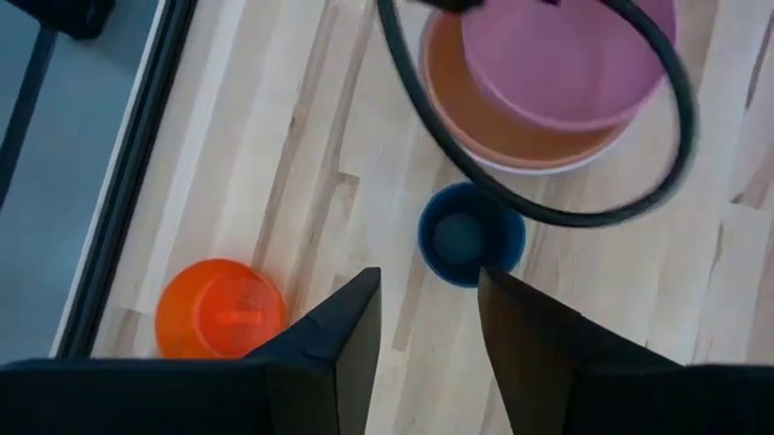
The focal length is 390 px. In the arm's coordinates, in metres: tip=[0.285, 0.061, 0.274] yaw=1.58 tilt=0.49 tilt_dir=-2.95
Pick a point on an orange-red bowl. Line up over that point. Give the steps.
Orange-red bowl: at (218, 307)
Going straight down, the gripper lands at: (429, 278)
Error right in the picture ≈ -0.217 m
Error up in the picture ≈ -0.030 m
Picture right, in the arm's axes = (cos(yaw), sin(yaw)) = (cos(1.58), sin(1.58)) = (-0.009, 1.000)
Picture up, in the arm's axes = (-sin(yaw), cos(yaw)) = (-1.000, -0.009)
Move = error right × picture right + error up × picture up = -0.217 × (-0.009, 1.000) + (-0.030) × (-1.000, -0.009) = (0.032, -0.217) m
New position = tip + move = (0.285, 0.061) + (0.032, -0.217) = (0.317, -0.156) m
Distance to move = √(0.032² + (-0.217)²) = 0.219 m
Lined up before moving (within 0.02 m)? 0.219 ≥ 0.02, so no
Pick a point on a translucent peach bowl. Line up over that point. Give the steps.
Translucent peach bowl: at (485, 121)
Going straight down, the gripper lands at: (429, 278)
Error right in the picture ≈ 0.047 m
Error up in the picture ≈ 0.125 m
Picture right, in the arm's axes = (cos(yaw), sin(yaw)) = (cos(1.58), sin(1.58)) = (-0.009, 1.000)
Picture up, in the arm's axes = (-sin(yaw), cos(yaw)) = (-1.000, -0.009)
Move = error right × picture right + error up × picture up = 0.047 × (-0.009, 1.000) + 0.125 × (-1.000, -0.009) = (-0.125, 0.046) m
New position = tip + move = (0.285, 0.061) + (-0.125, 0.046) = (0.160, 0.107) m
Distance to move = √((-0.125)² + 0.046²) = 0.133 m
Lined up before moving (within 0.02 m)? 0.133 ≥ 0.02, so no
